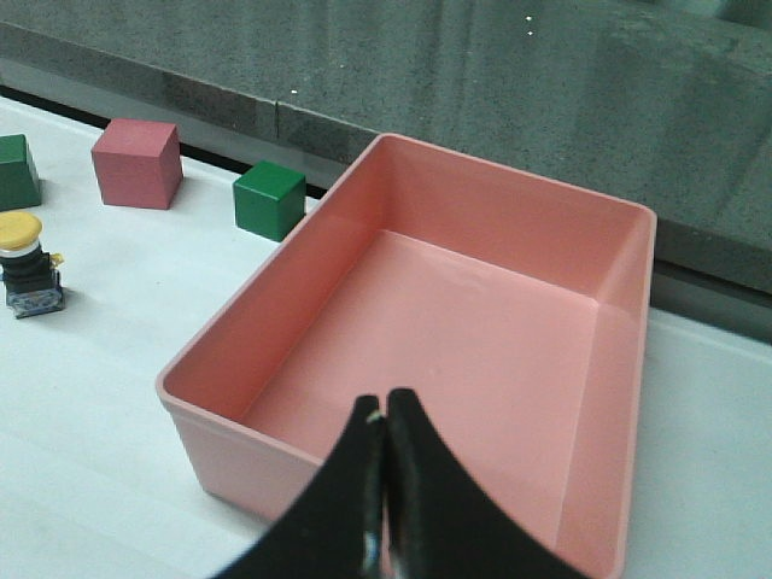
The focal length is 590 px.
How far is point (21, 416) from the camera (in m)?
0.395
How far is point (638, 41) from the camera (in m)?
0.798
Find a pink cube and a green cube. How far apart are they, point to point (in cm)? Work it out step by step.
Pink cube: at (135, 156), depth: about 53.3 cm
Green cube: at (269, 193), depth: about 52.8 cm
Difference in the image plane: about 12.4 cm
Depth difference = 53.3 - 52.8 = 0.5 cm
Distance = sqrt(difference in the image plane^2 + depth difference^2) = sqrt(12.4^2 + 0.5^2) = 12.4 cm
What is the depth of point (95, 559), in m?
0.331
